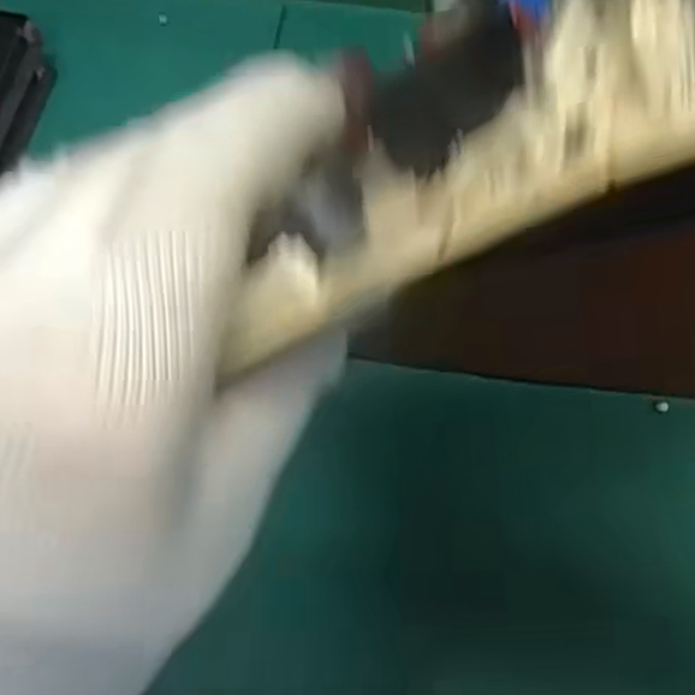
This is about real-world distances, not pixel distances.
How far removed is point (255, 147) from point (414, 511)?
242 mm

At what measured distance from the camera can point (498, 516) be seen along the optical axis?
372mm

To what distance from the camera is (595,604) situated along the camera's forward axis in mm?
363

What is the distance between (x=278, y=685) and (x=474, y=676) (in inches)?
2.94

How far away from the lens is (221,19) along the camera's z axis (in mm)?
489

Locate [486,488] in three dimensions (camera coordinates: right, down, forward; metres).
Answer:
(0.056, 0.056, 0.373)

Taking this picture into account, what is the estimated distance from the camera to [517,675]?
358 millimetres

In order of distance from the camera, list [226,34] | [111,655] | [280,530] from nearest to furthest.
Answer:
1. [111,655]
2. [280,530]
3. [226,34]

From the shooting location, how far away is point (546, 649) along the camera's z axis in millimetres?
360

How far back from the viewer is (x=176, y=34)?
0.485 metres

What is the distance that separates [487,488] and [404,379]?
5.5 centimetres

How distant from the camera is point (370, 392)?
371 mm

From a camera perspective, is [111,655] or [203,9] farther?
[203,9]

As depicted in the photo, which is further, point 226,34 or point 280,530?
point 226,34

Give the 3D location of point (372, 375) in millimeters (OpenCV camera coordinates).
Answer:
(10, 11, 372)

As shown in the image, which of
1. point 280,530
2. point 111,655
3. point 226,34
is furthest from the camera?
point 226,34

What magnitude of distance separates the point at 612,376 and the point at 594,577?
81 millimetres

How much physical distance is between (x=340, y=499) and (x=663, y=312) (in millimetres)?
148

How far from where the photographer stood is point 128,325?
0.130m

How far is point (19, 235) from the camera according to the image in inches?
5.59

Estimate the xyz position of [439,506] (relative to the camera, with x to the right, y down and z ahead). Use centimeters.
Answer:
(3.7, 6.3, 37.0)

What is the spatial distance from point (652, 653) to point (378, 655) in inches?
4.12
